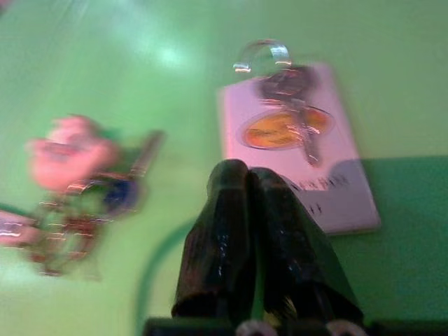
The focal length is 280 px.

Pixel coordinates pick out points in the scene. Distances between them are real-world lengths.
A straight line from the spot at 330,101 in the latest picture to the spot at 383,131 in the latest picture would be 2.3 centimetres long.
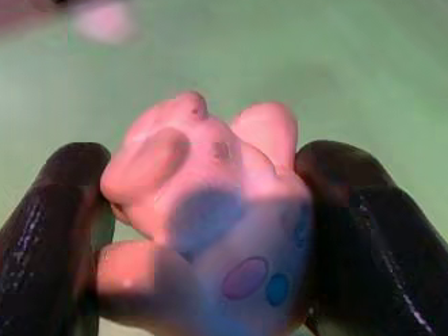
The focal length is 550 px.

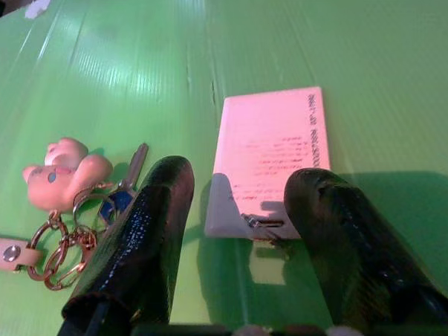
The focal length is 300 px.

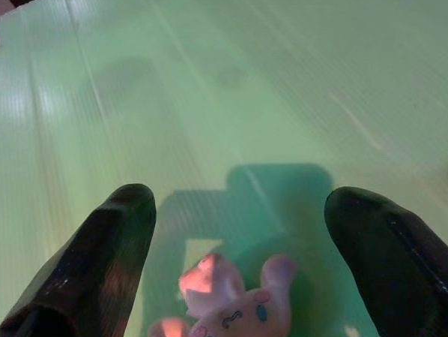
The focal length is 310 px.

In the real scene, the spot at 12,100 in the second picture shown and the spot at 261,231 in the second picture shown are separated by 28.5 centimetres, point to point.
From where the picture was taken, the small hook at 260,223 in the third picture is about 11.3 centimetres away.
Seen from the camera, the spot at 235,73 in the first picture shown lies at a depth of 13.7 centimetres.
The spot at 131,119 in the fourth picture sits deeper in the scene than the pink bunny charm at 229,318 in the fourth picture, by 7.8 centimetres.
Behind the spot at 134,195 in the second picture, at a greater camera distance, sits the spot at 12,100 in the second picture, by 24.6 centimetres.
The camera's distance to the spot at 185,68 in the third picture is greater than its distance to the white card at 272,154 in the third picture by 5.9 centimetres.
